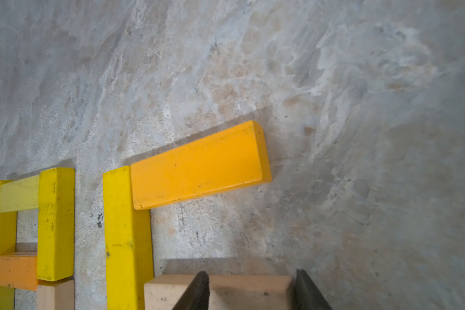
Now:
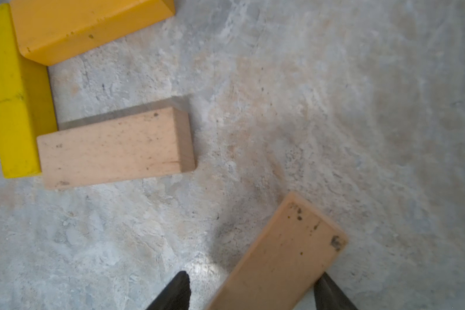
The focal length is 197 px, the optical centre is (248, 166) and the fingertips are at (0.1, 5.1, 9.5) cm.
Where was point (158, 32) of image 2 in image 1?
[253, 193]
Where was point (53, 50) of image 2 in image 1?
[159, 205]
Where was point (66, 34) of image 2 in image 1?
[174, 199]
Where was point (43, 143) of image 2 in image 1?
[149, 292]
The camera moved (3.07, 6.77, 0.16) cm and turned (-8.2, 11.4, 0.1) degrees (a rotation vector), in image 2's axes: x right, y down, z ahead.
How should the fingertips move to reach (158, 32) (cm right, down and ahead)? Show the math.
Same point in image 1: (253, 193)
Lens distortion: small, but non-square pixels can throw off triangulation
Estimated depth ≈ 10.9 cm
Right of the camera ≈ -5.0 cm
Down from the camera ≈ -6.9 cm
Offset = (right, down, depth) − fingertips = (-5.0, -6.9, 10.9) − (0.1, 5.1, 9.5) = (-5.1, -12.0, 1.4) cm
Between the fingers? no
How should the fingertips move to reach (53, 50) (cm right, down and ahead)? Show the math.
Same point in image 1: (159, 205)
Lens distortion: small
Corrected for the turn = (159, 205) rotated by (8.2, -11.4, -0.1) degrees = (109, 179)
Parallax in y = 179 − 50 = 129 px
Pixels from centre = 179 − 166 = 13 px
Depth = (focal length × move down − pixels from centre × move ahead) / parallax = (197 × 6.77 − 13 × 0.16) / 129 = (1333.69 − 2.08) / 129 = 1331.61 / 129 = 10.3 cm
Right of the camera ≈ -10.2 cm
Down from the camera ≈ -5.7 cm
Offset = (right, down, depth) − fingertips = (-10.2, -5.7, 10.3) − (0.1, 5.1, 9.5) = (-10.3, -10.8, 0.8) cm
Between the fingers? no
